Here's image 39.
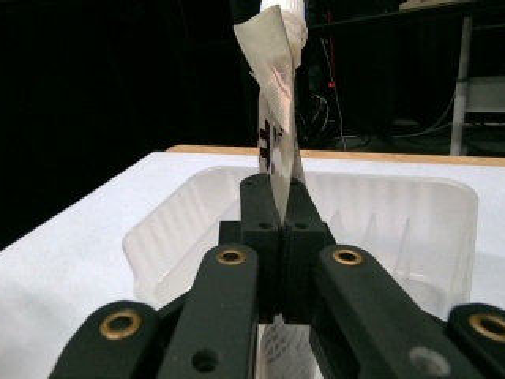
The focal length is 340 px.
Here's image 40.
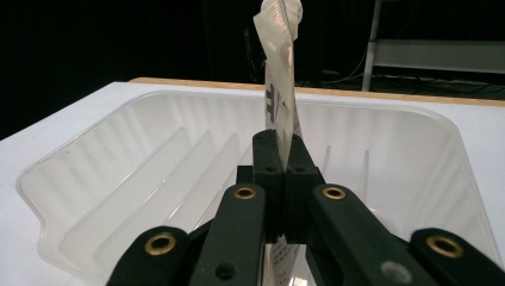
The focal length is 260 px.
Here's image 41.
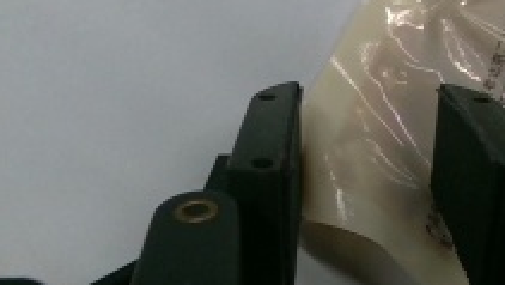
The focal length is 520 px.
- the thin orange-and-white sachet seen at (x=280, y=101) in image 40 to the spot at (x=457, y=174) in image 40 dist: 9 centimeters.
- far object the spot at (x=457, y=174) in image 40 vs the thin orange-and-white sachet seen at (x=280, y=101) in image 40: The spot at (x=457, y=174) in image 40.
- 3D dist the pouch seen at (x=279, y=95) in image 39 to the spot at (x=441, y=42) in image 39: 195 centimeters.
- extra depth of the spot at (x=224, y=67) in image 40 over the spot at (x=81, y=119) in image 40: 114 centimeters.
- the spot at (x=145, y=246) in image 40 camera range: 6 centimeters.
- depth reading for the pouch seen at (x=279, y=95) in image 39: 9 centimeters.
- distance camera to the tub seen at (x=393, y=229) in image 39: 27 centimeters.
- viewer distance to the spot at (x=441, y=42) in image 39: 168 centimeters.
